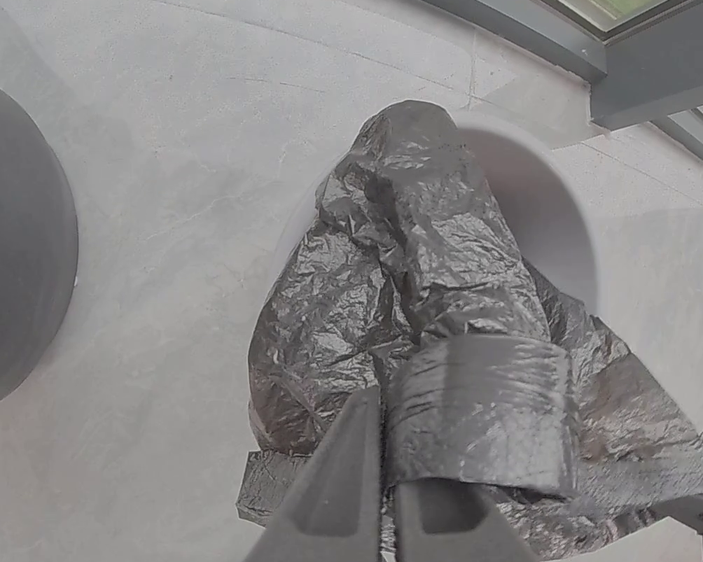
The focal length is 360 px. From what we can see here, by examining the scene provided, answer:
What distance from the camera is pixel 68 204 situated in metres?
0.30

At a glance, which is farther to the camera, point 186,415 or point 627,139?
point 627,139

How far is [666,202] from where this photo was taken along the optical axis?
2.011 ft

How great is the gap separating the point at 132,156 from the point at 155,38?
0.447ft

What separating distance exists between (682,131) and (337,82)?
78.1 cm

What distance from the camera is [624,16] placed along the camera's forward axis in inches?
15.89

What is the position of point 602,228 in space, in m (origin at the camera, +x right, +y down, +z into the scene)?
(0.436, -0.076, 0.544)

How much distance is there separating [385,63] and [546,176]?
0.959 feet

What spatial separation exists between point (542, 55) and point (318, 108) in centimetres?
39.0

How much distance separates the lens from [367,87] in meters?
0.40

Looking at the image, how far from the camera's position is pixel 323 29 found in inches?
14.58

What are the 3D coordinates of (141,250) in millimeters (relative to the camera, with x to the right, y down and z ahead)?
(-214, -24, 347)

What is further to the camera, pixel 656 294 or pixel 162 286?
pixel 656 294

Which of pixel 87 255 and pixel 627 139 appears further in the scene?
pixel 627 139

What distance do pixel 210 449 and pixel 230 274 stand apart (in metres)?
0.20

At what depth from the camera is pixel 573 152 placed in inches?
19.87

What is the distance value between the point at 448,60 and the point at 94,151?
17.72 inches

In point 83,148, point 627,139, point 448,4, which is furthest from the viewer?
point 627,139

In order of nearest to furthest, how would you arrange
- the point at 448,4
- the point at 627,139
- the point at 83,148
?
1. the point at 83,148
2. the point at 448,4
3. the point at 627,139

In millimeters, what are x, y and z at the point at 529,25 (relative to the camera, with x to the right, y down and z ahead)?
(261, -365, 407)

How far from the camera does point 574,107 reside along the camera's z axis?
0.50m

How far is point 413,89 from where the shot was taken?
412 mm

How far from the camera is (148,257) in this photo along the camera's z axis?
35.0 cm
